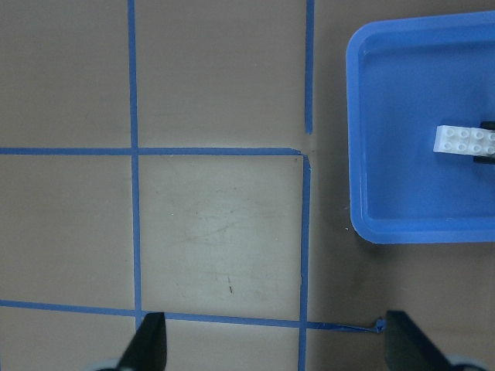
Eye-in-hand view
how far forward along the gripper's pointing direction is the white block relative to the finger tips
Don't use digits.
twenty-eight centimetres
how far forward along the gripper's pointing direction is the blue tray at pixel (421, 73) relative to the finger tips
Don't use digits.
thirty-one centimetres
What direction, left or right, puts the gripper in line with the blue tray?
right
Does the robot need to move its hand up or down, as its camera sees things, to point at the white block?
up
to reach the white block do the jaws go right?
yep
